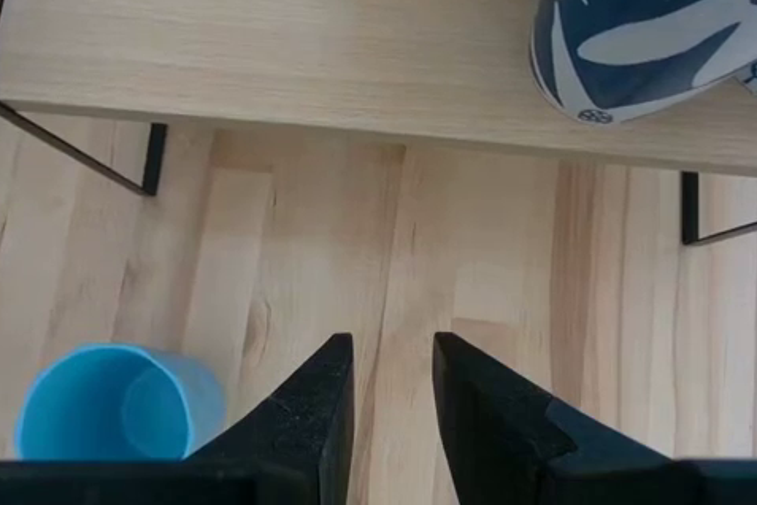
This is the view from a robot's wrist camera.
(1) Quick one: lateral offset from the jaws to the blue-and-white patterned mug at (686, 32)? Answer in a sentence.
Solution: It comes to 8.9 centimeters right.
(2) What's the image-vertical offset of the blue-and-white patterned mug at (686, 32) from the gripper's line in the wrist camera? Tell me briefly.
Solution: Roughly 6.6 centimeters up.
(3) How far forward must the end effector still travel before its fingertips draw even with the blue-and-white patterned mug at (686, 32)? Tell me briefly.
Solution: About 7.1 centimeters, forward only.
